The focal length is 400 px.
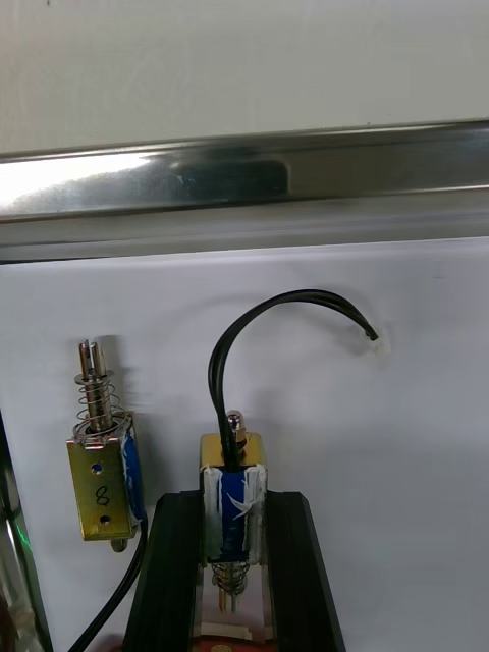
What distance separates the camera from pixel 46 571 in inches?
4.96

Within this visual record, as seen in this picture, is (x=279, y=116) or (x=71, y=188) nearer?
(x=71, y=188)

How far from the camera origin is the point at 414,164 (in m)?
0.073

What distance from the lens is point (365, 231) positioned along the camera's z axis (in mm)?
98

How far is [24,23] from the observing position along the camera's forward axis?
93 millimetres

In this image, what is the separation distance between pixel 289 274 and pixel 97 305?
5.1 centimetres

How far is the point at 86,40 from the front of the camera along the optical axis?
0.094 meters

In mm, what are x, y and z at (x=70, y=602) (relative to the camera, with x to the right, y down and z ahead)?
(-53, 94, 129)

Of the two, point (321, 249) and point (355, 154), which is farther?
point (321, 249)

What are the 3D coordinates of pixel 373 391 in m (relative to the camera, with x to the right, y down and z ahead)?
(0.039, 0.022, 0.114)

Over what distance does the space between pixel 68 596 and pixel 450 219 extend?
0.159m

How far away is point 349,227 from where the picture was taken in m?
0.093

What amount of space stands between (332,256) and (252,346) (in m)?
0.032

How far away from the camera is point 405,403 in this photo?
11.5 centimetres

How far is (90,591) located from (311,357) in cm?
10.5

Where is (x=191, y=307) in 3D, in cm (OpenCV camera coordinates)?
(-1.2, -0.2, 10.6)

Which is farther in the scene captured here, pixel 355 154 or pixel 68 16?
pixel 68 16

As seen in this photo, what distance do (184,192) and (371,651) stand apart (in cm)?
16.3

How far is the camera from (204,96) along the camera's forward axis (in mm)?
98

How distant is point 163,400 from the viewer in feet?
0.368

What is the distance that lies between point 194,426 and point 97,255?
54mm
